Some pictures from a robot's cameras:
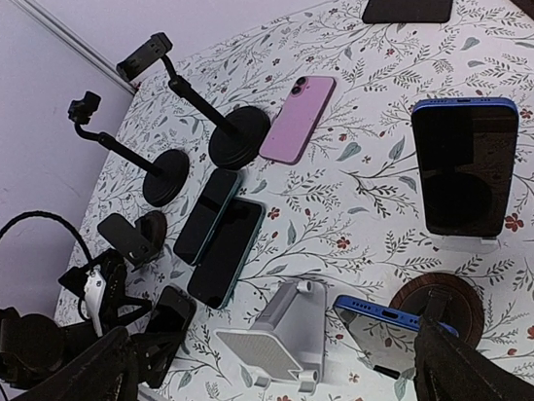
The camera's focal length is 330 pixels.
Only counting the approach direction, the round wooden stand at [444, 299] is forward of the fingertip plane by 4.4 in.
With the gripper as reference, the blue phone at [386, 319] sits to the right.
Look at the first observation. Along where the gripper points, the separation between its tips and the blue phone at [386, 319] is 1.5 in.
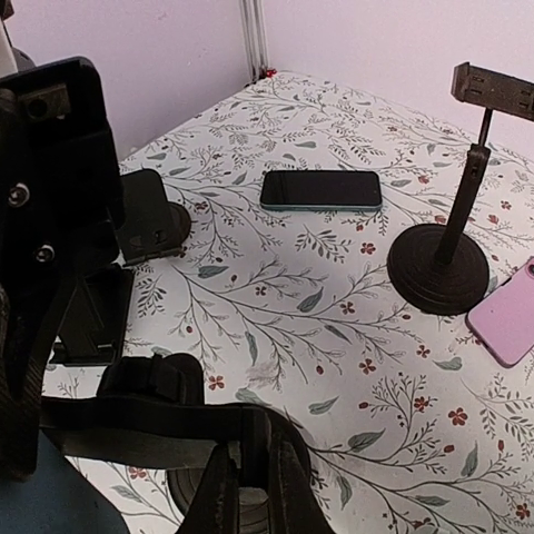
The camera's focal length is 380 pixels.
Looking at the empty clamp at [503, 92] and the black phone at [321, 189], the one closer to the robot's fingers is the empty clamp.
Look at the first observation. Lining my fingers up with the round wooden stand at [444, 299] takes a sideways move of 5.8 in to the right.
